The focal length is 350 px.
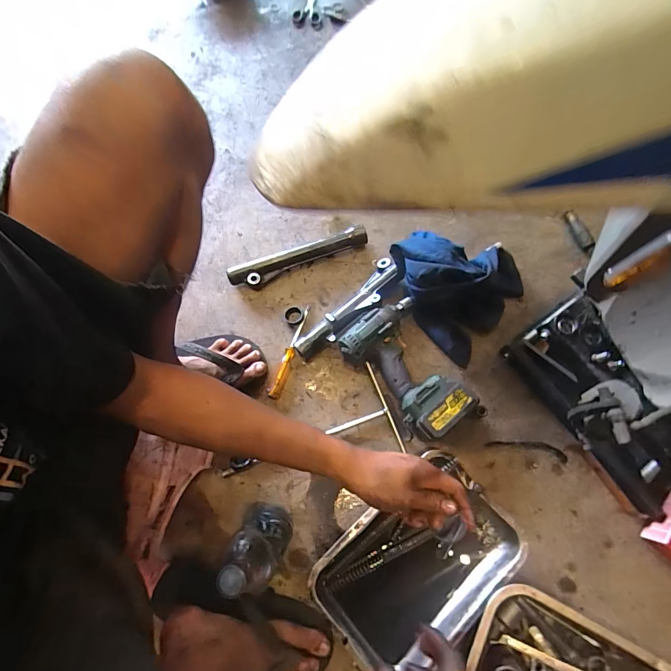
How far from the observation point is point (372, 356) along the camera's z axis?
66.6 cm

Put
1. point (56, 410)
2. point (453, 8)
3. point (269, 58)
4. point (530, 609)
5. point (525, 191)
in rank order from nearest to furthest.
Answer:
point (525, 191), point (453, 8), point (56, 410), point (530, 609), point (269, 58)

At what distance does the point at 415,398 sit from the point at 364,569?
0.283 meters

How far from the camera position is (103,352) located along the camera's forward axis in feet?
1.021

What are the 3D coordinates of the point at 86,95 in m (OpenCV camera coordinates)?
(-0.184, -0.178, 0.271)

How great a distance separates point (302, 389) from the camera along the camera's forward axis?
2.171 ft

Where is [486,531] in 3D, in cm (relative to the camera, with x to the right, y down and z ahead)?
(24.9, 32.4, 57.0)

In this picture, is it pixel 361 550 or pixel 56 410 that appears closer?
pixel 56 410

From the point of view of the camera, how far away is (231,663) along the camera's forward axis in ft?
1.407

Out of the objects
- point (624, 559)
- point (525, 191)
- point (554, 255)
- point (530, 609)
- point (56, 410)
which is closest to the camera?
point (525, 191)

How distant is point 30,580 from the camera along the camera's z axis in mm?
262

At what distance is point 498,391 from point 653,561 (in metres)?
0.378

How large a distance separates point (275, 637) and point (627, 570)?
58.8cm

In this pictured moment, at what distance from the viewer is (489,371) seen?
66.2 cm

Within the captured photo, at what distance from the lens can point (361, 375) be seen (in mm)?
669

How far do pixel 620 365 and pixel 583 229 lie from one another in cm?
40.7

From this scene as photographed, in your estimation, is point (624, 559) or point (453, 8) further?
point (624, 559)

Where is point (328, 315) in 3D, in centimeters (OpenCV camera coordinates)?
(-1.2, -3.7, 66.8)

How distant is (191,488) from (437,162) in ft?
2.114

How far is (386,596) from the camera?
0.637 m

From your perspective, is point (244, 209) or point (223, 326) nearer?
point (223, 326)

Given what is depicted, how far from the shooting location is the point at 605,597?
562mm

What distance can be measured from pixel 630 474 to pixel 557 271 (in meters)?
0.401
